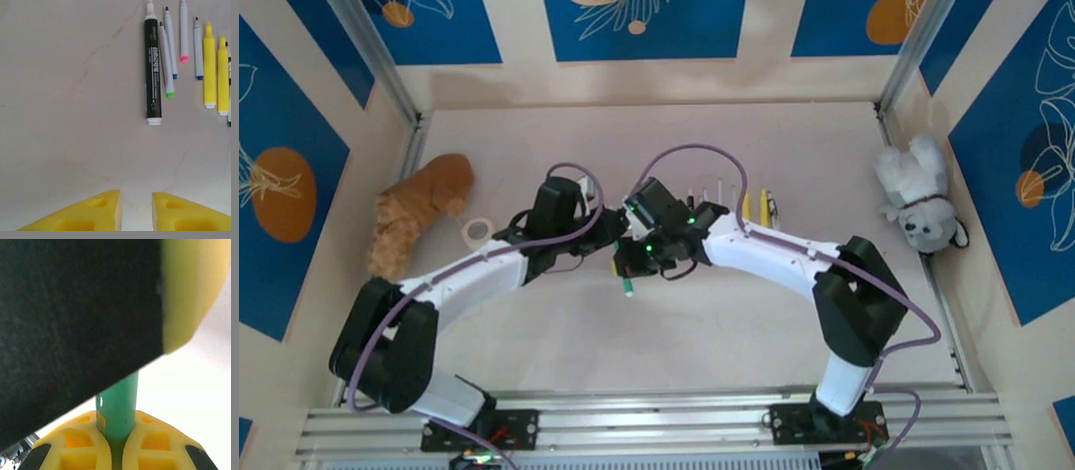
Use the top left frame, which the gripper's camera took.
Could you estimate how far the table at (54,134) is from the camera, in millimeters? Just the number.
205
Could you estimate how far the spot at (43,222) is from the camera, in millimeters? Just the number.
72
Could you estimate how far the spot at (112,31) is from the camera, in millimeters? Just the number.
249
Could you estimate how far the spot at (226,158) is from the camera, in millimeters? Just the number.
377
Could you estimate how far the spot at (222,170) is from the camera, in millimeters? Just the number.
368
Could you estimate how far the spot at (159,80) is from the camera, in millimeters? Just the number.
269
